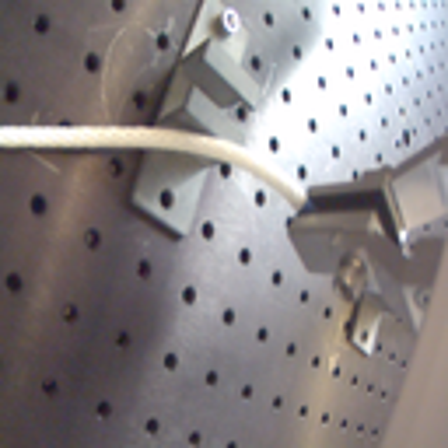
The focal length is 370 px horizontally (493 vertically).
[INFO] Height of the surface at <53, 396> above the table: 0.0 centimeters.
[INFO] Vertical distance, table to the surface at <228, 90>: 2.4 centimeters.
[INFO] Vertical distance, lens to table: 14.6 centimeters.
